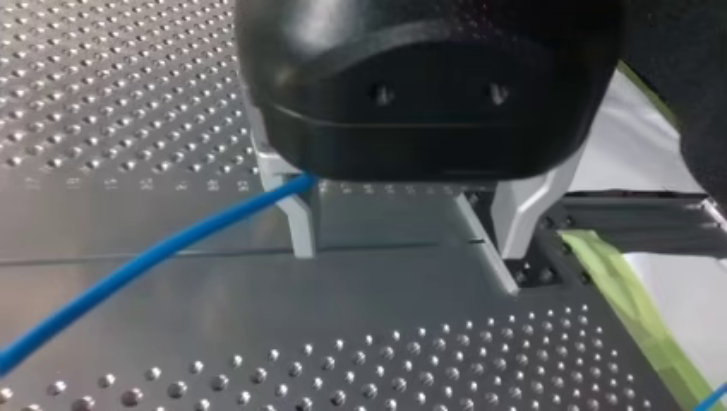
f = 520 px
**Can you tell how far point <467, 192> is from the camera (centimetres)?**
That's 44.7 centimetres.

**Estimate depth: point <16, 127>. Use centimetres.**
Roughly 31.2 centimetres.

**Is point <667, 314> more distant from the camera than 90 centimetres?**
nope

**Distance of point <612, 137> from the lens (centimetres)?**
I'd estimate 67.1 centimetres.

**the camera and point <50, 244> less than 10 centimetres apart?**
nope

